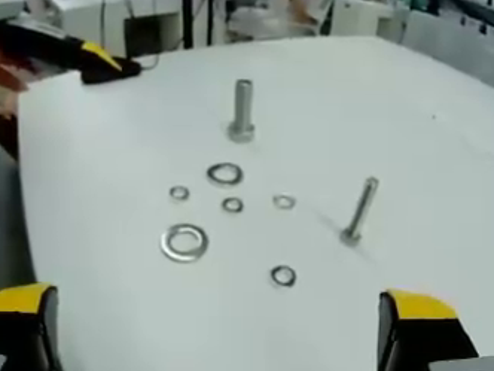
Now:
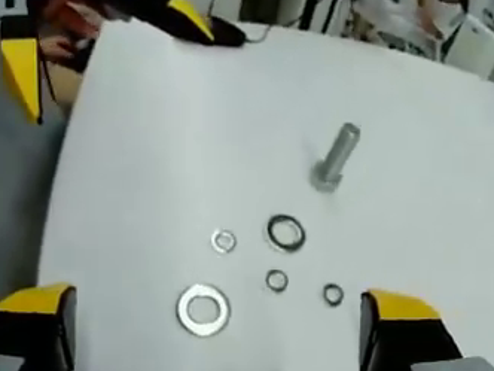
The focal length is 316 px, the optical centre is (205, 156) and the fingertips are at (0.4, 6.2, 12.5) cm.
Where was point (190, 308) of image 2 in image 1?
[172, 244]
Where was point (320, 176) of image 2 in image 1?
[236, 131]
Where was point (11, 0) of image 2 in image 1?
out of view
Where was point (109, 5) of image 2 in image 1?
[35, 58]
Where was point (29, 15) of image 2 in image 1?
out of view
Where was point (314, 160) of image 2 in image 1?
[226, 122]
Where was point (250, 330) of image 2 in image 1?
[228, 244]
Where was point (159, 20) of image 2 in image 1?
[77, 63]
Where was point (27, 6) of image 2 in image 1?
out of view
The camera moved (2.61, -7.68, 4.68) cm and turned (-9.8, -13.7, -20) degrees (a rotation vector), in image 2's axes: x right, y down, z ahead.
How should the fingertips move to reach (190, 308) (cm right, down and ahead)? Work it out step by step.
In image 1: (172, 244)
Lens distortion: too large to triangulate
Depth by eye ≈ 19.3 cm
Right of the camera ≈ -1.0 cm
Down from the camera ≈ 10.1 cm
Offset = (right, down, depth) - fingertips = (-1.0, 10.1, 19.3) - (0.4, 6.2, 12.5) = (-1.4, 3.9, 6.8) cm
Between the fingers? no
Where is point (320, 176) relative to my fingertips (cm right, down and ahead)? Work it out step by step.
In image 1: (236, 131)
Lens distortion: small
With the camera's turn undone = (236, 131) rotated by (9.8, 13.7, 20) degrees = (334, 100)
Disparity in y = 100 - 176 = -76 px
Pixels from centre = 100 - 156 = -56 px
Depth = (focal length · move down - pixels from centre · move ahead) / disparity = (316 · (-7.68) - (-56) · 4.68) / (-76) = (-2426.88 - (-262.08)) / (-76) = -2164.8 / (-76) = 28.5 cm
Right of the camera ≈ 10.9 cm
Down from the camera ≈ 1.9 cm
Offset = (right, down, depth) - fingertips = (10.9, 1.9, 28.5) - (0.4, 6.2, 12.5) = (10.5, -4.3, 16.0) cm
Between the fingers? no
